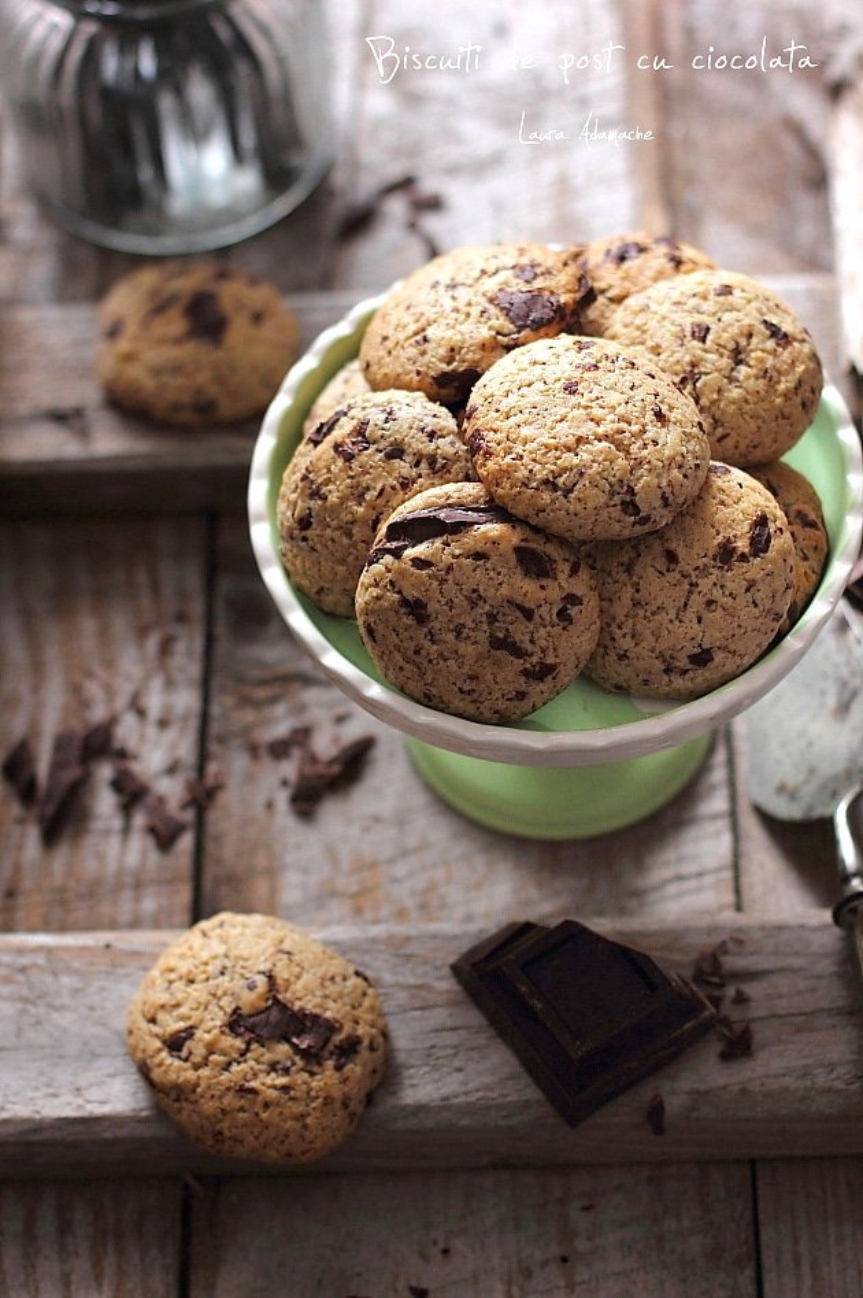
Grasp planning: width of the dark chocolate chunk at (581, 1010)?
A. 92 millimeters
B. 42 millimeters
B.
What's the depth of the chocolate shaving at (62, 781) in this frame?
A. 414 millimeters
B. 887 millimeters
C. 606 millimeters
C.
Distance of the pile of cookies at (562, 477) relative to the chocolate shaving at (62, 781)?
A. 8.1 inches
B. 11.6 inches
A.
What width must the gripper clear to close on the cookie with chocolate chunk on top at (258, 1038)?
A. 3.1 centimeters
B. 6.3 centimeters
B.
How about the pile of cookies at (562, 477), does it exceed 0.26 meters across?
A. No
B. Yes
A.
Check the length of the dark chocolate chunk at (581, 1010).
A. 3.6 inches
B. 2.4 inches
B.
